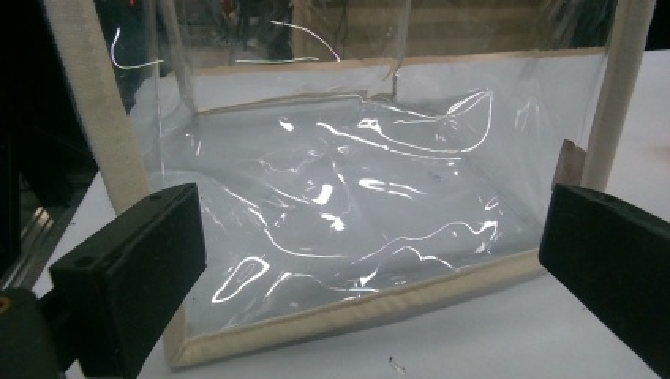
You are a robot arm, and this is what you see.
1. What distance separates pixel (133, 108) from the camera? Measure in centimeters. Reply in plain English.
Pixel (133, 108) sits 10.7 centimeters from the camera.
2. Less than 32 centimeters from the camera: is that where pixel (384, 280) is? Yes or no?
Yes.
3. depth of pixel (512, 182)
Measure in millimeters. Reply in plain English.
Seen from the camera, pixel (512, 182) lies at a depth of 246 millimeters.
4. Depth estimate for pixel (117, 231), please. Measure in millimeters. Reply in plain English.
From where the picture was taken, pixel (117, 231) is about 64 millimeters away.
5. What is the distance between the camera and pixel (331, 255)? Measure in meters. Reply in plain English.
Pixel (331, 255) is at a depth of 0.188 meters.
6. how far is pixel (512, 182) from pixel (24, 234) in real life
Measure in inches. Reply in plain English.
The vector from pixel (24, 234) to pixel (512, 182) has a length of 66.0 inches.
